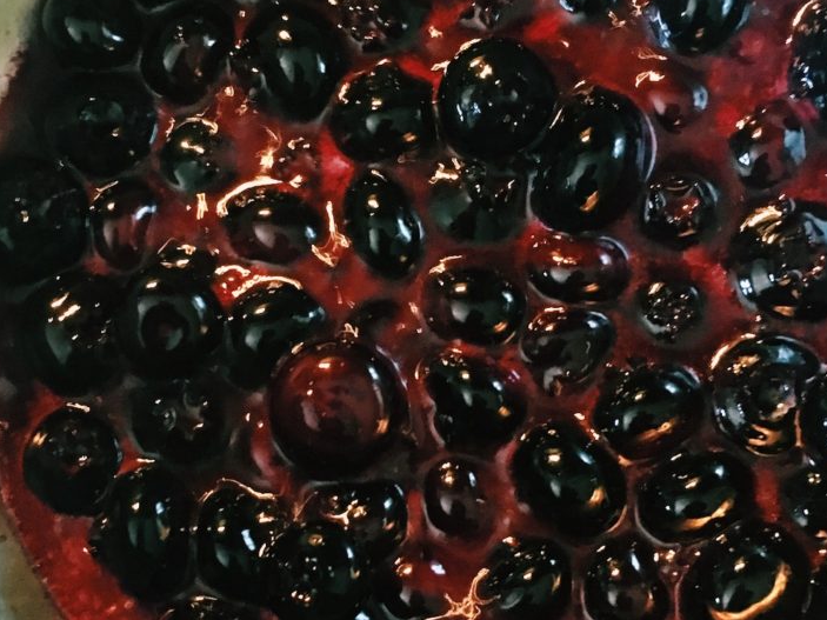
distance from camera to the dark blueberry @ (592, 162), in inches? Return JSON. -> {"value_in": 6.2}
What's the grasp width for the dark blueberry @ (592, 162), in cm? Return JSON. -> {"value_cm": 1.5}
